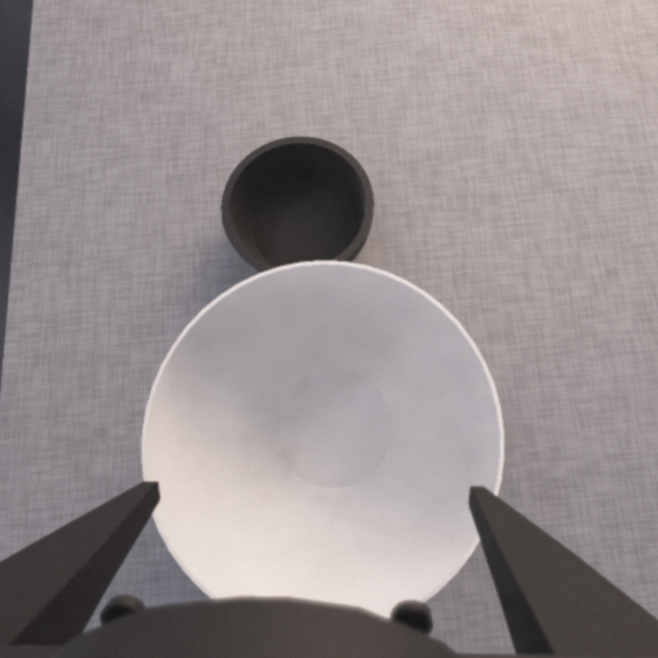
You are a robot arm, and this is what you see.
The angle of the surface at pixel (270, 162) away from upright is 7 deg.
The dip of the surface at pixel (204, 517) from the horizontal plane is 73 deg.
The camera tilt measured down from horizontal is 77 deg.
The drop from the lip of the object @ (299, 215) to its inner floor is 22 mm.
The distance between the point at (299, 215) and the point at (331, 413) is 97 mm.
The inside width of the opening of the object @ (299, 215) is 61 mm.
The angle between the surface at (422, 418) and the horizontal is 45 deg.
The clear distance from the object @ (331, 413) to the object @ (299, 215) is 12 mm.
